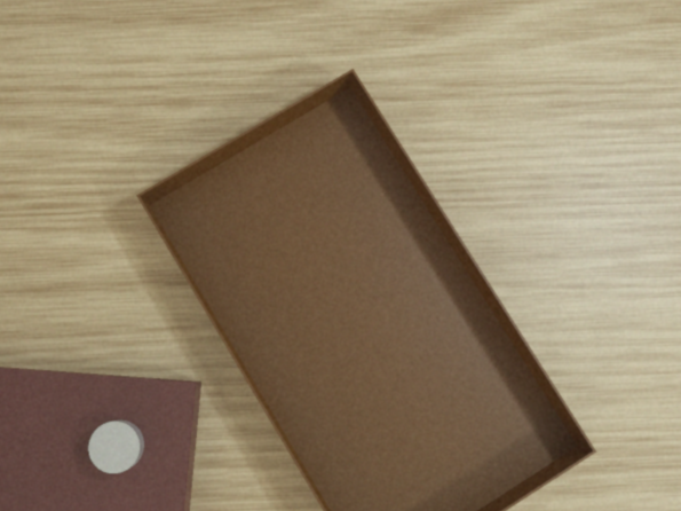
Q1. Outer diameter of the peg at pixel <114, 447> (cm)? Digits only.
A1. 3.4

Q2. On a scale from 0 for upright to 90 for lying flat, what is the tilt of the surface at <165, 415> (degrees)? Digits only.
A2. 90

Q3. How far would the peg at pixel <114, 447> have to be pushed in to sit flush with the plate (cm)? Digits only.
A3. 1.5

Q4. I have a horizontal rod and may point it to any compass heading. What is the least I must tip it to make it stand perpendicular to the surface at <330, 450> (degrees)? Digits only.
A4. 90

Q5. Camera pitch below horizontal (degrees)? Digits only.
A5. 83

